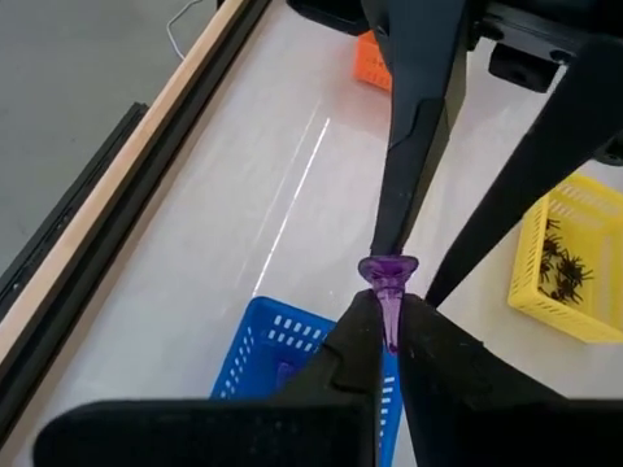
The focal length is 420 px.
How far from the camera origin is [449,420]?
61 mm

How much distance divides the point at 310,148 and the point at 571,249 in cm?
28.5

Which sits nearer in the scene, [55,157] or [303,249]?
[303,249]

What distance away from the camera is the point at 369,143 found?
0.424 metres

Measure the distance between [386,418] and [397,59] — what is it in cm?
22.6

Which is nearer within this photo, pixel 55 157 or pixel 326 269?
pixel 326 269

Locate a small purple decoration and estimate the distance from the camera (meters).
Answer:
(387,276), 0.109 meters

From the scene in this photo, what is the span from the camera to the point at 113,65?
1.463 meters

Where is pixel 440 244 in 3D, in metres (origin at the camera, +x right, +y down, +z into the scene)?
(0.122, 0.010, 0.387)

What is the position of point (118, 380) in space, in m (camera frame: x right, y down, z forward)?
(-0.129, 0.099, 0.294)

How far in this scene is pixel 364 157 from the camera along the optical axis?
41.5 cm

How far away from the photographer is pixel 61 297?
0.983 ft

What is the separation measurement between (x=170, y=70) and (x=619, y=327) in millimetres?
1509

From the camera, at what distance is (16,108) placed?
1334 mm

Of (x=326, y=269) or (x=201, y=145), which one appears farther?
(x=201, y=145)

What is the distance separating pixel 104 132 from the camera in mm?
1340

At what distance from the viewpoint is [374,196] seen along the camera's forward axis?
1.303ft

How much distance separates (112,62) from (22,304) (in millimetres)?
1400
